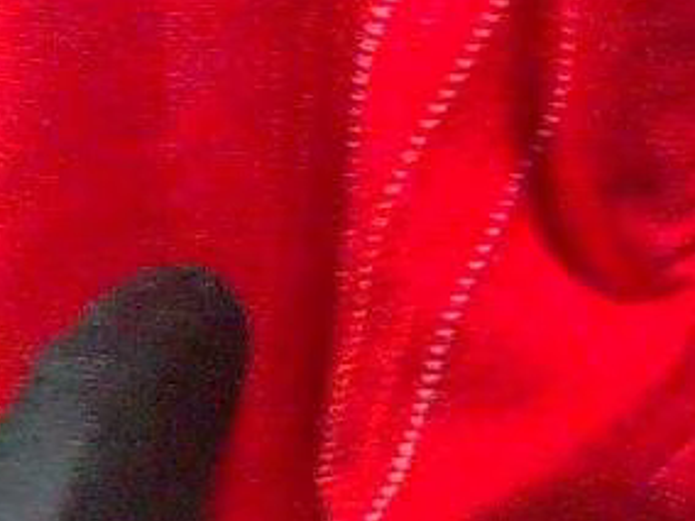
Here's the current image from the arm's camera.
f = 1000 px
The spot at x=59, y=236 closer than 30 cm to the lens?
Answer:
Yes.
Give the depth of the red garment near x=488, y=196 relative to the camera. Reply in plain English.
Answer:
Around 8.6 cm.
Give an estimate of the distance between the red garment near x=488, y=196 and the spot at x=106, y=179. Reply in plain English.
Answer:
I'd say 4.3 cm.
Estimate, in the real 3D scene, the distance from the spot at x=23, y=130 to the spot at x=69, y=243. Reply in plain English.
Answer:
Approximately 1.3 cm.
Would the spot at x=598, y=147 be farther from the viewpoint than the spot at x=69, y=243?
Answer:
No.
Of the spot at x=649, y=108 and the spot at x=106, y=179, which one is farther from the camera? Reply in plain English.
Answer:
the spot at x=106, y=179
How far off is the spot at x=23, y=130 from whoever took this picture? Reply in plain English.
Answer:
That's 10.3 cm.
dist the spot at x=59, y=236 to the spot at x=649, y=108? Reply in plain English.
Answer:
That's roughly 6.2 cm.
